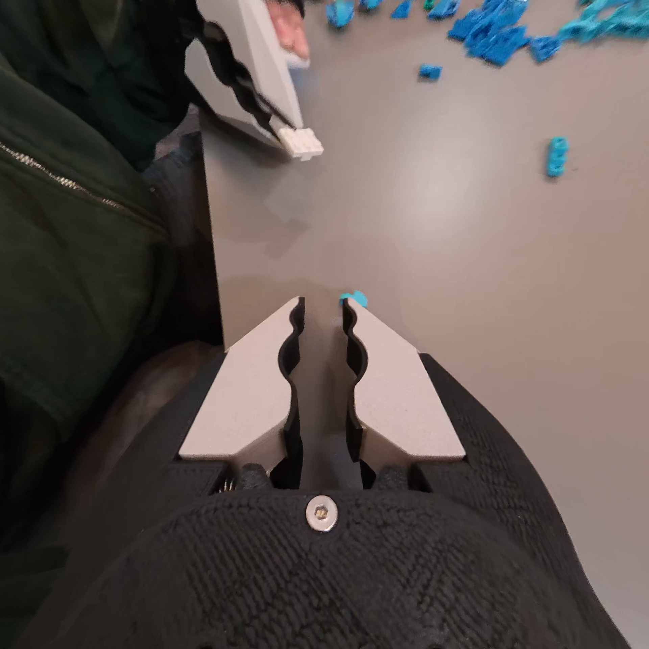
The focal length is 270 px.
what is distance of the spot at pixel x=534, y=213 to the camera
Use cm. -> 17 centimeters
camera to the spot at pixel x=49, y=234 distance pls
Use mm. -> 183 millimeters
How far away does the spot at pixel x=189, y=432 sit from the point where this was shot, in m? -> 0.07 meters
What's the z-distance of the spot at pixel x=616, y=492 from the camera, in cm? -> 12 centimeters
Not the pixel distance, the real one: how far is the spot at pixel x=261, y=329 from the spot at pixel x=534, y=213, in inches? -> 7 inches
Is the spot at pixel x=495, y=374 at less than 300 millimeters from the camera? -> yes
